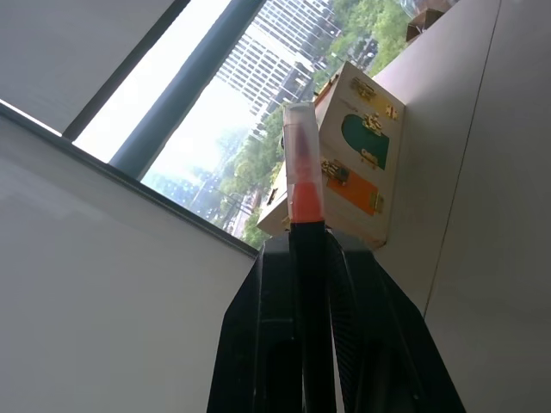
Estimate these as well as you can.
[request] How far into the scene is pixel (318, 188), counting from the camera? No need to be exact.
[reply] 94 millimetres
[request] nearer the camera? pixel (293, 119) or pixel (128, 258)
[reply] pixel (293, 119)
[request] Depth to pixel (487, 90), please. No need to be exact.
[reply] 357 millimetres
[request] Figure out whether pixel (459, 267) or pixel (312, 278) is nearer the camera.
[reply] pixel (312, 278)
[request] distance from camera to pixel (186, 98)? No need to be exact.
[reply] 773 millimetres
